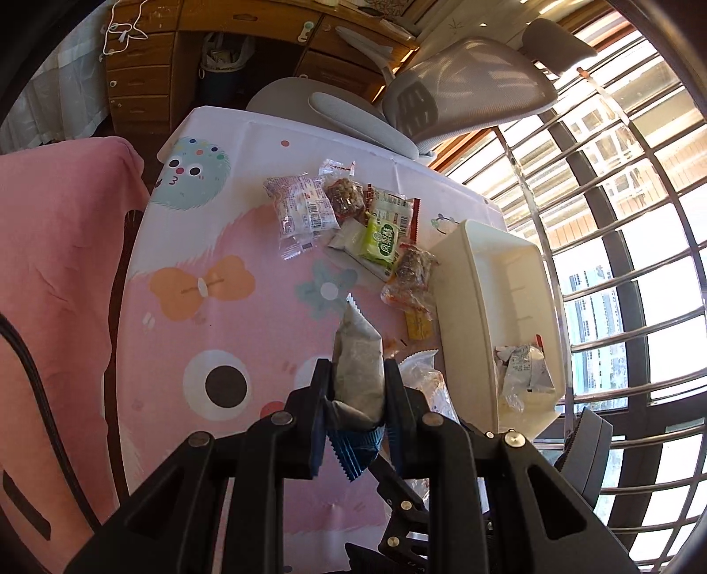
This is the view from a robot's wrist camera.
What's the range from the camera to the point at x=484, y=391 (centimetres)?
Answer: Around 28.1 cm
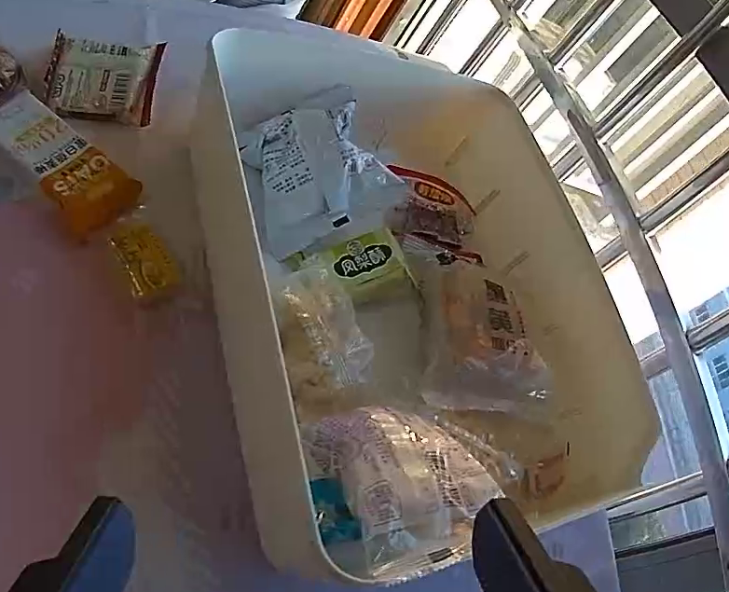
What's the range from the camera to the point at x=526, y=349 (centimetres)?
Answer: Around 35.1 cm
